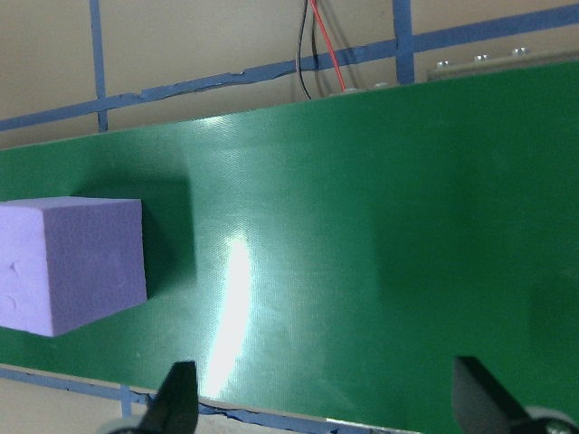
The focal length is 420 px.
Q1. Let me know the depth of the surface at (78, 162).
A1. 255 mm.

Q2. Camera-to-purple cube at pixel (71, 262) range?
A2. 196 mm.

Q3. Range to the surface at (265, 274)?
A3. 210 mm.

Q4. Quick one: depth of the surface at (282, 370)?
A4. 208 mm.

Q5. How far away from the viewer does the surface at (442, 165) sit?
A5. 174 mm.

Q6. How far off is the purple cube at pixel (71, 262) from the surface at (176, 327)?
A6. 67 mm.

